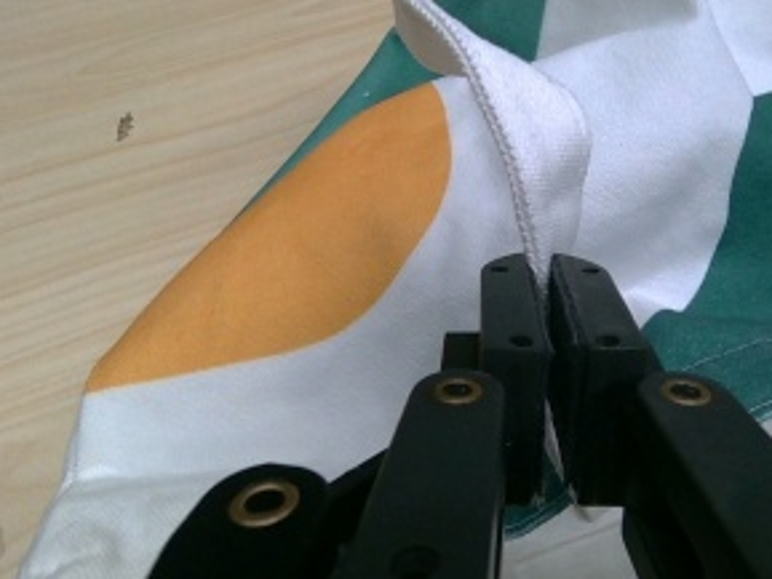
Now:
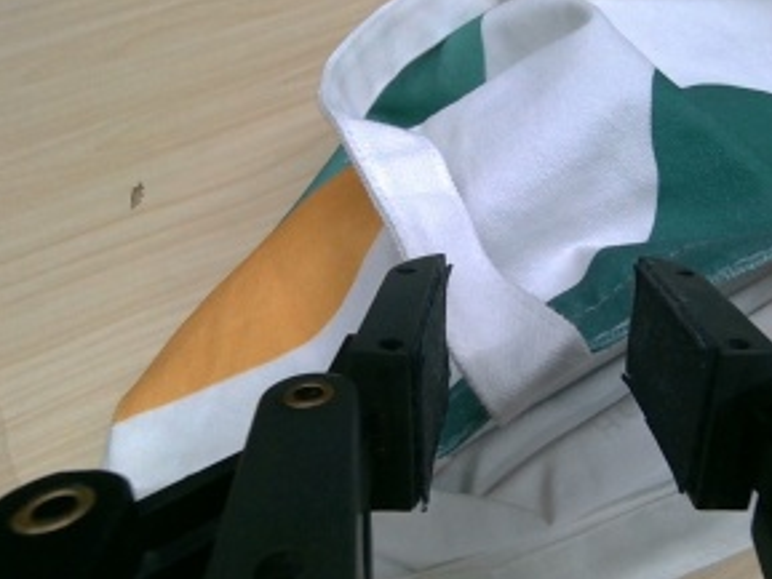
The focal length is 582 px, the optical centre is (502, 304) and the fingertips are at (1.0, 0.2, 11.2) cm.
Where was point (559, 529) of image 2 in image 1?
[591, 522]
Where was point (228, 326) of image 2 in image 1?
[232, 298]
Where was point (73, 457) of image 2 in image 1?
[36, 418]
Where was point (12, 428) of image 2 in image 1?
out of view
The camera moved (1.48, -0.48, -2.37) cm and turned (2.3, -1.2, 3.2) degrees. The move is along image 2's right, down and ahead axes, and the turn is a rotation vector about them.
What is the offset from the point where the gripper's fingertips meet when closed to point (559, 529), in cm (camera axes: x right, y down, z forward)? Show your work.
In image 1: (591, 522)
Lens distortion: small
With the camera's turn undone = (591, 522) rotated by (-2.3, 1.2, -3.2) degrees = (618, 544)
Shift in x = 618 - 559 = 59 px
Pixels from centre = 618 - 502 = 116 px
Depth = (focal length × move right - pixels from centre × move ahead) / shift = (582 × 1.48 - 116 × (-2.37)) / 59 = (861.36 - (-274.92)) / 59 = 1136.28 / 59 = 19.3 cm
Right of the camera = (x - centre x) × depth / focal length = (559 - 502) × 19.3 / 582 = 1.9 cm
Down from the camera = (y - centre y) × depth / focal length = (529 - 304) × 19.3 / 582 = 7.5 cm
From the fingertips = (right, down, depth) - fingertips = (1.9, 7.5, 19.3) - (1.0, 0.2, 11.2) = (0.9, 7.3, 8.1) cm
Between the fingers? no
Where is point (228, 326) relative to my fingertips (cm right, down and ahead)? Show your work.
In image 1: (232, 298)
Lens distortion: too large to triangulate
Depth ≈ 19.7 cm
Right of the camera = (x - centre x) × depth / focal length = (228 - 502) × 19.7 / 582 = -9.3 cm
Down from the camera = (y - centre y) × depth / focal length = (326 - 304) × 19.7 / 582 = 0.7 cm
From the fingertips = (right, down, depth) - fingertips = (-9.3, 0.7, 19.7) - (1.0, 0.2, 11.2) = (-10.3, 0.5, 8.5) cm
Between the fingers? no
